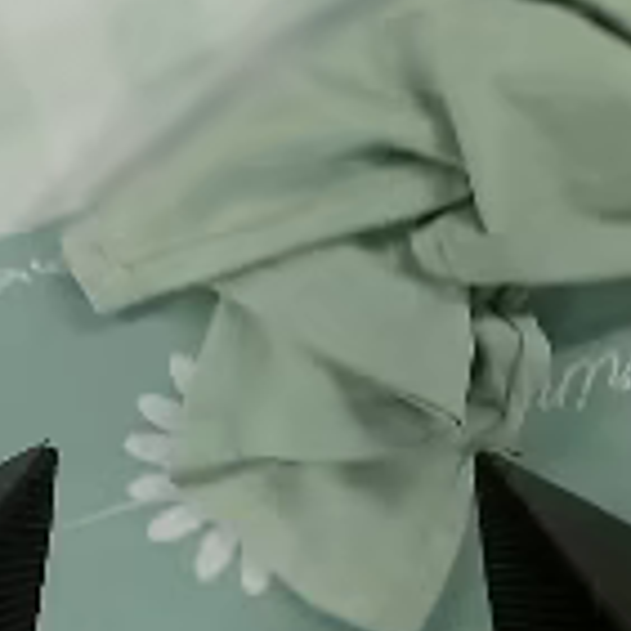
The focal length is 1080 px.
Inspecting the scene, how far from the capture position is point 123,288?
449 millimetres

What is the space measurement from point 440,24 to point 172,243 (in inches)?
5.59

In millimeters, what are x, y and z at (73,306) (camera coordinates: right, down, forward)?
(-102, -4, 451)

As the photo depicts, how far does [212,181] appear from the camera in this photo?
1.460ft

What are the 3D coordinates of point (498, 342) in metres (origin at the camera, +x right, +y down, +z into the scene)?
(0.076, 0.011, 0.452)

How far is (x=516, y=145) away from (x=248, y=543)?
202 millimetres

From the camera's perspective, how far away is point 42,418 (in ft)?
1.495

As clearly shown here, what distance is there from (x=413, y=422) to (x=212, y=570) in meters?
0.108

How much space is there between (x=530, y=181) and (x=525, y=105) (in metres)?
0.031

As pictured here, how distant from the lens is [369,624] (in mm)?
456

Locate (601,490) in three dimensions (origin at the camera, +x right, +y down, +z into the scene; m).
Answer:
(0.121, 0.074, 0.460)

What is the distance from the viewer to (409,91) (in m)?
0.442

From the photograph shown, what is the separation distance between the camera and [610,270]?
0.448 metres

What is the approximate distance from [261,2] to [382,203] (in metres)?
0.096

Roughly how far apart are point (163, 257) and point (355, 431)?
0.359 ft

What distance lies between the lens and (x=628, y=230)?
44.6 cm

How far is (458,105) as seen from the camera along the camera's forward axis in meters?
0.443

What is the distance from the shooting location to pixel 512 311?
0.450 meters
